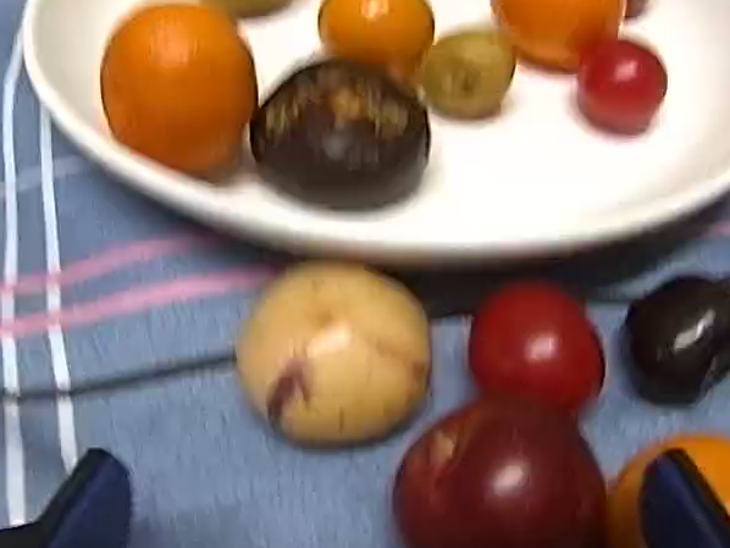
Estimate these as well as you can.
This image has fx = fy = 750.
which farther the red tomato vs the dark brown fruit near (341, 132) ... the dark brown fruit
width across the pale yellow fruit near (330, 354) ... 40 millimetres
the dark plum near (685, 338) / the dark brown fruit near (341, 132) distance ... 95 millimetres
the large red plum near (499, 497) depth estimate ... 123 millimetres
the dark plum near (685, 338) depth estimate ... 159 millimetres
